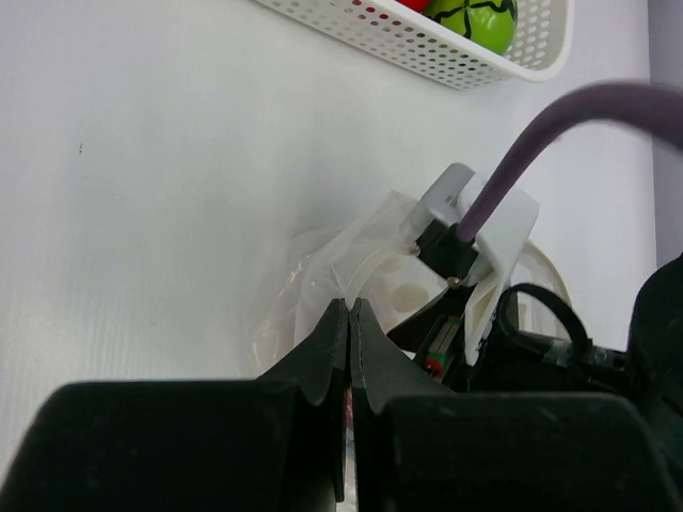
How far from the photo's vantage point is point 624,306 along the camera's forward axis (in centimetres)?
57.7

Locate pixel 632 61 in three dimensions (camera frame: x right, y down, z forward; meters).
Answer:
(0.436, -0.299, 0.629)

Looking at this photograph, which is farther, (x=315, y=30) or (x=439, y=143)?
(x=439, y=143)

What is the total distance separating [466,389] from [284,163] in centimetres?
21.8

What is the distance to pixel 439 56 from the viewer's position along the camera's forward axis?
0.345m

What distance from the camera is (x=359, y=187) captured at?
357mm

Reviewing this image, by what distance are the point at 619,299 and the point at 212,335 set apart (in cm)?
54.7

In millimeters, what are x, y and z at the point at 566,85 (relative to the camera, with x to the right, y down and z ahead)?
(282, -220, 531)

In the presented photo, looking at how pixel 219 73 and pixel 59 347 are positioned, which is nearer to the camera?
pixel 59 347

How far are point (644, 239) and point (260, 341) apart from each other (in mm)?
601

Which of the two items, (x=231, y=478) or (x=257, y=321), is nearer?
(x=231, y=478)

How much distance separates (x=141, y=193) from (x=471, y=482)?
0.936 ft

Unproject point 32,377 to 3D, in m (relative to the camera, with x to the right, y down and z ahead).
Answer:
(-0.180, 0.069, 0.235)

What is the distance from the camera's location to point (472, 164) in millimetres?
432

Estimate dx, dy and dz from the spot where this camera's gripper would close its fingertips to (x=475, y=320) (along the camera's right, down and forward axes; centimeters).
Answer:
(5.4, 0.8, 3.0)

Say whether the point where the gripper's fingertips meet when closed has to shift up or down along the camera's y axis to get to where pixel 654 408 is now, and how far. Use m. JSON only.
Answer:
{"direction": "down", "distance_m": 0.027}

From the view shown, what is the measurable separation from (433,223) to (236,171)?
188 millimetres

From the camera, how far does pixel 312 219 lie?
0.333m

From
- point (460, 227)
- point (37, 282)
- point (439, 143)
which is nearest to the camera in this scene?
point (460, 227)

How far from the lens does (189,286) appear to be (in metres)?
0.282

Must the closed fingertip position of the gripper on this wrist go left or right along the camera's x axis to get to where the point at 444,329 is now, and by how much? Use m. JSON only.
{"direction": "right", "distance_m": 0.043}

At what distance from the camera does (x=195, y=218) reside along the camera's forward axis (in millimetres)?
287

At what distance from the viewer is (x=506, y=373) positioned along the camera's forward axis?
193mm

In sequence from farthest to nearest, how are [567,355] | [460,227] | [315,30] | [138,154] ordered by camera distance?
[315,30]
[138,154]
[567,355]
[460,227]

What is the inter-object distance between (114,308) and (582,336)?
0.262 metres

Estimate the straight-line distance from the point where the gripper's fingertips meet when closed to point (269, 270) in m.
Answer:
0.174

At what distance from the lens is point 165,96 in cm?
28.1
